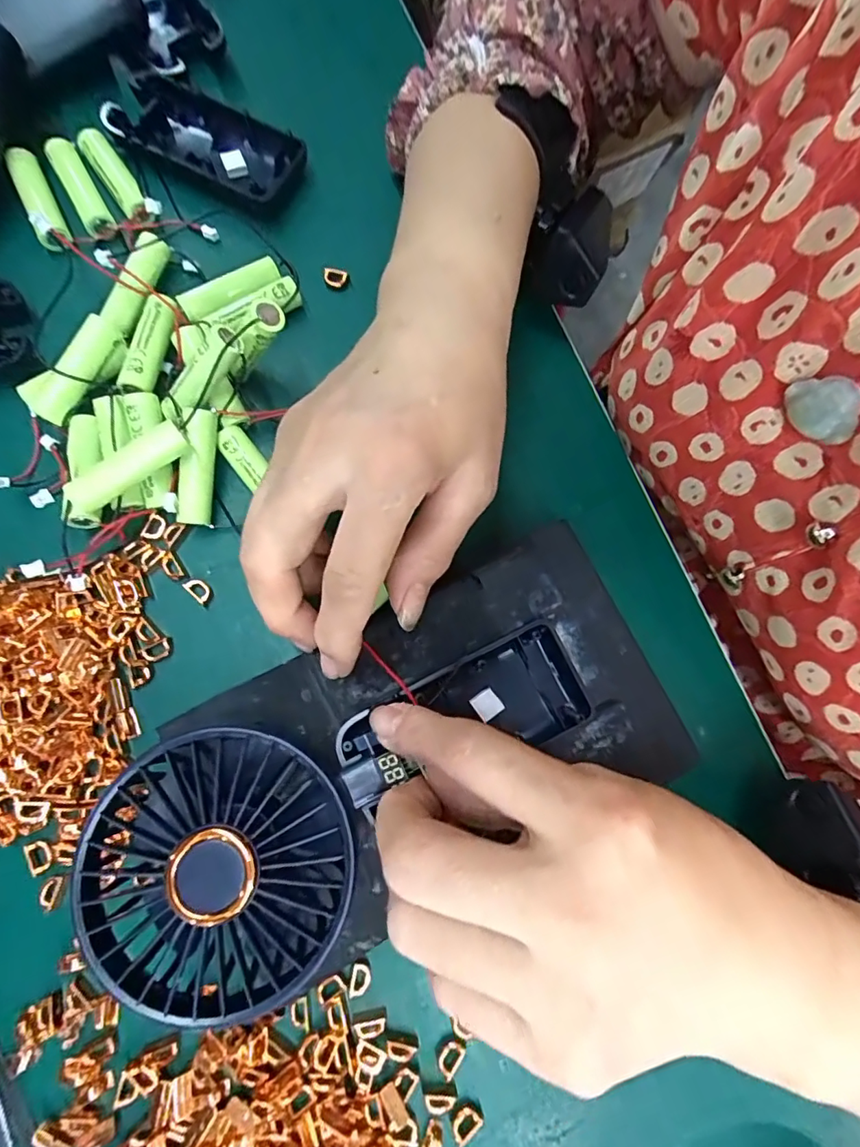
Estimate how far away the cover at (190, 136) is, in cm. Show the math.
Edges: (102, 106), (294, 193)
Real size ≈ 11.3 cm
Size in pixels = √((294 - 102)² + (193 - 106)²) = 211 px
Focal length ≈ 520 px
Depth = focal length · real size / size in pixels = 520 · 11.3 / 211 = 27.8 cm
